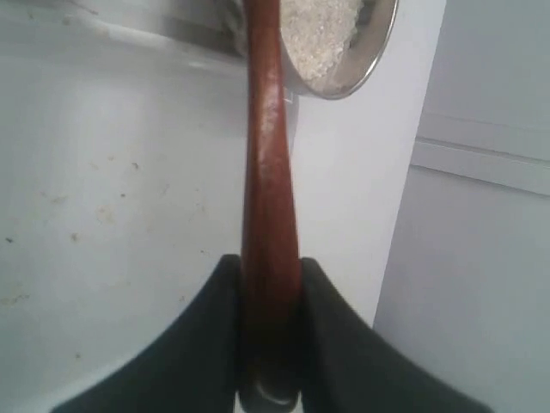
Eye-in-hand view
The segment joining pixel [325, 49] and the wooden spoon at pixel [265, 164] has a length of 18.4 centimeters.
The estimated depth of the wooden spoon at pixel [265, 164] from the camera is 10.5 centimeters.
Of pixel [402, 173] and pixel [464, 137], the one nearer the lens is pixel [402, 173].
